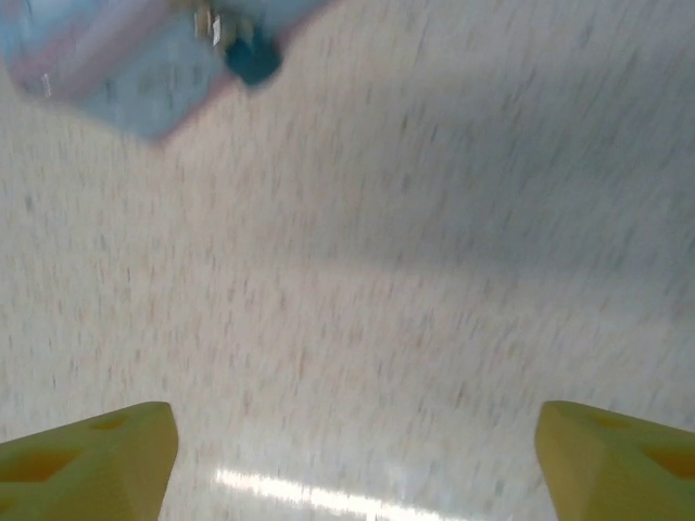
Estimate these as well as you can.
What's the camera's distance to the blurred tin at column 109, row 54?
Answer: 18.3 centimeters.
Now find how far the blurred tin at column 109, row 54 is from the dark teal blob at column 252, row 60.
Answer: 6.5 centimeters.
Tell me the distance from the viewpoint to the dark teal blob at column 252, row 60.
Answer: 21.4 centimeters.
